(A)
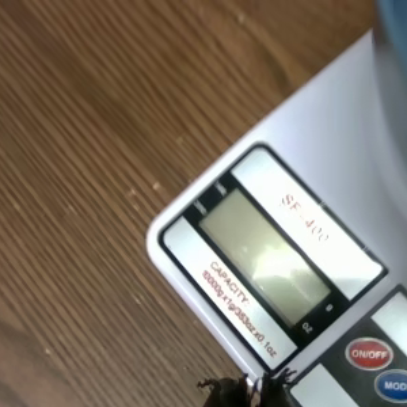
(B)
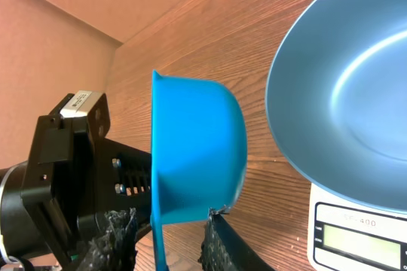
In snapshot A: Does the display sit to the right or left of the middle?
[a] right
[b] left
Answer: a
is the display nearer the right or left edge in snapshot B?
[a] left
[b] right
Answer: b
